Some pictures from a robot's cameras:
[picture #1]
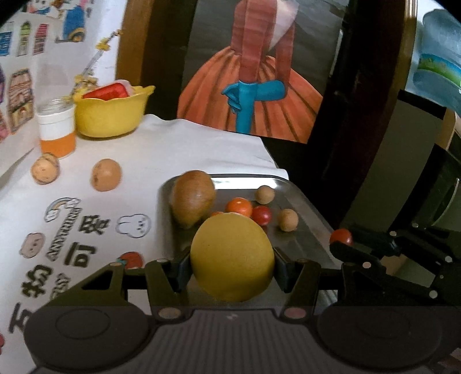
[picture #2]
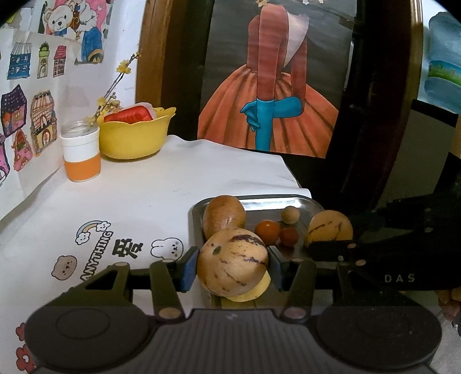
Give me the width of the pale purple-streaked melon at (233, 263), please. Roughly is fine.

Approx. 4 cm.

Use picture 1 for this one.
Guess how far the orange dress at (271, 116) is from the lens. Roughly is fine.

Approx. 84 cm.

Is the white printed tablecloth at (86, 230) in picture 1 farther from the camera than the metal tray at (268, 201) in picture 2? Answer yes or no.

No.

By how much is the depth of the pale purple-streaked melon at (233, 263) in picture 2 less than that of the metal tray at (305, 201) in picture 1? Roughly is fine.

18 cm.

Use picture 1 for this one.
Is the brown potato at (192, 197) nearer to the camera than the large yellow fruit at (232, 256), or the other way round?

The large yellow fruit.

